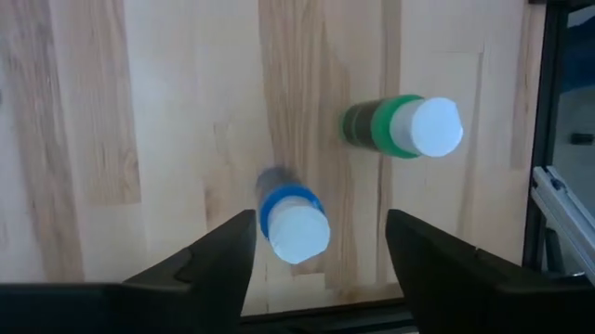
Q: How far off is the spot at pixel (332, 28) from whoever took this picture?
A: 8.8 in
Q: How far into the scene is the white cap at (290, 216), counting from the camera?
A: 5.3 in
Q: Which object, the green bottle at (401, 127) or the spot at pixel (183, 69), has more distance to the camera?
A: the spot at pixel (183, 69)
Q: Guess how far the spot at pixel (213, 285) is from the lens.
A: 2.5 in
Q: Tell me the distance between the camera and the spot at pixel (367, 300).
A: 10.3 in
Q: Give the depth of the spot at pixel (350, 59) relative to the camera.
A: 9.1 in
